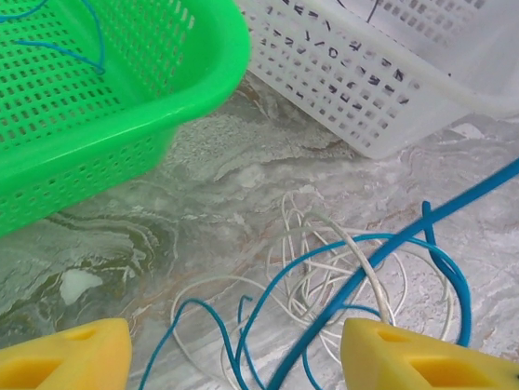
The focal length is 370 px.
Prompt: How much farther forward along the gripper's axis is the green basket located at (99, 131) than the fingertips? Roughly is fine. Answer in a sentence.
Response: The approach depth from the fingertips to the green basket located at (99, 131) is about 6 cm.

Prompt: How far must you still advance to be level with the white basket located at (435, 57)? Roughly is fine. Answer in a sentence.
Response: Moving straight along its axis, the tool tip reaches the level of the white basket located at (435, 57) after 35 cm.

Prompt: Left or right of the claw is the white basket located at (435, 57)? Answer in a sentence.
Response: Relative to my fingers, the white basket located at (435, 57) is on my right.

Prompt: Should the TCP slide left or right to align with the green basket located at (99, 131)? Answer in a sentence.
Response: In this image, the green basket located at (99, 131) sits on the gripper's left.

